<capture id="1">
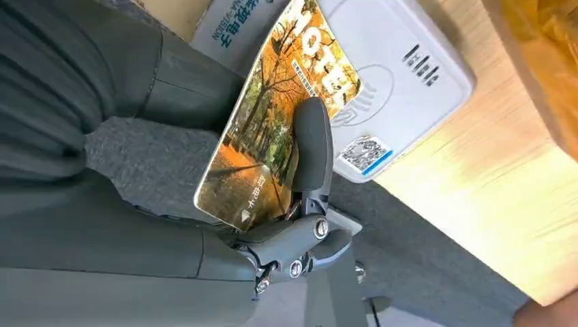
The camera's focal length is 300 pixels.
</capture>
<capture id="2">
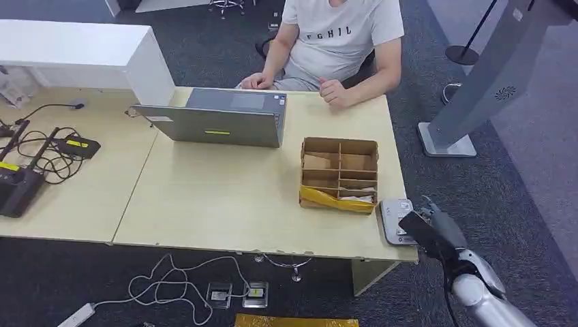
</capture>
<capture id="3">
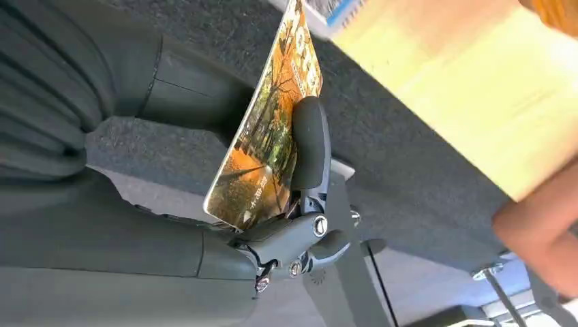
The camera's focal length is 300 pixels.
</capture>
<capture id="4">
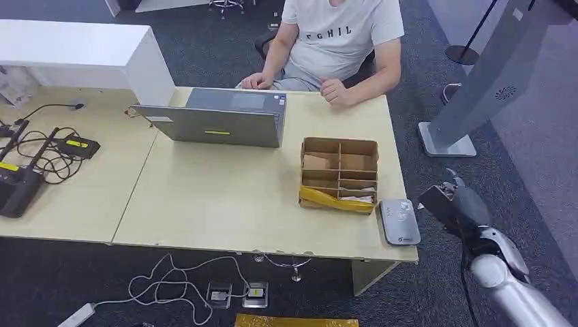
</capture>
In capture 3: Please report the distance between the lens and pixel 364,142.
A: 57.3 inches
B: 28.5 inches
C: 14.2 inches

A

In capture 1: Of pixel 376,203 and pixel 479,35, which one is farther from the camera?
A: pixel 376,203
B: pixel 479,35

A

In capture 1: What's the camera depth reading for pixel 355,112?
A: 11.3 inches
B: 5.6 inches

B

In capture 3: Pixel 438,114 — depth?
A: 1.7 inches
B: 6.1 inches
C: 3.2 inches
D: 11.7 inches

D

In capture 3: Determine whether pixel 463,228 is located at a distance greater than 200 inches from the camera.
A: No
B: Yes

A

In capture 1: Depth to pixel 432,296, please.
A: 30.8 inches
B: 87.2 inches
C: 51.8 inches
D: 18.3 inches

B

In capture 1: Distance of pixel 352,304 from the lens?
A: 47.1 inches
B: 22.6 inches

A

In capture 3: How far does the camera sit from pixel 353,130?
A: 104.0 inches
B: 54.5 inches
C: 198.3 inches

B

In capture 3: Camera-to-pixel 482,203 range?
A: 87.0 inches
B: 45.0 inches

A

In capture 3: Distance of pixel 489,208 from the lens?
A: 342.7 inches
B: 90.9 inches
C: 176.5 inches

B

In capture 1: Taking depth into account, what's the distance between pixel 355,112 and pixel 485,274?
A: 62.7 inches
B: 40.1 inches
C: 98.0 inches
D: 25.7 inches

C

